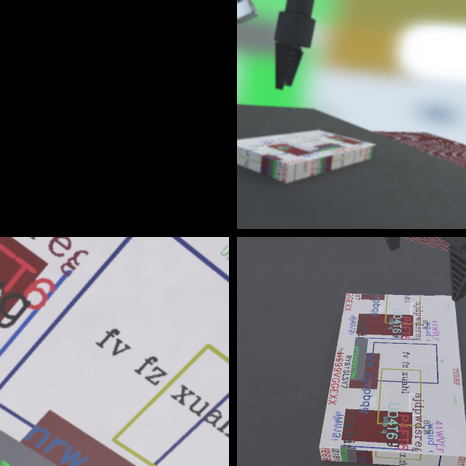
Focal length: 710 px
the spot at (53,392) distance from viewpoint:
23.4 cm
the box located at (66,346) depth value:
22.7 cm
the spot at (140,413) z-depth:
24.1 cm
the box located at (66,346) distance from the spot at (140,413):
3.5 cm
the spot at (53,392) to the spot at (19,367) straight line:
1.5 cm
